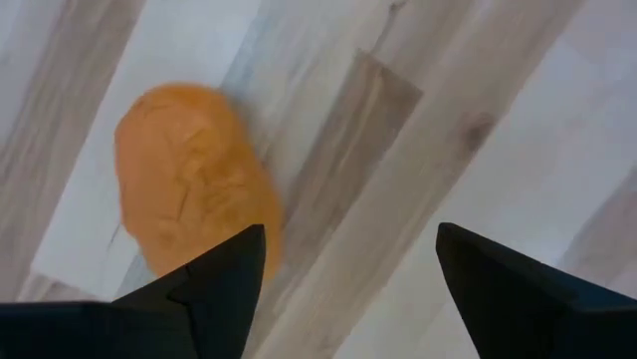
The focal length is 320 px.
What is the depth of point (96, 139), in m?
0.156
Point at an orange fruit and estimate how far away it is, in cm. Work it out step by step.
Location: (190, 175)
Opposite edges: (118, 183), (273, 183)
Size in pixels = 273 - 118 = 155 px
Actual size ≈ 5.9 cm
Depth = focal length × actual size / size in pixels = 320 × 5.9 / 155 = 12.2 cm
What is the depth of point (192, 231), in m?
0.118
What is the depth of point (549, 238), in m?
0.192
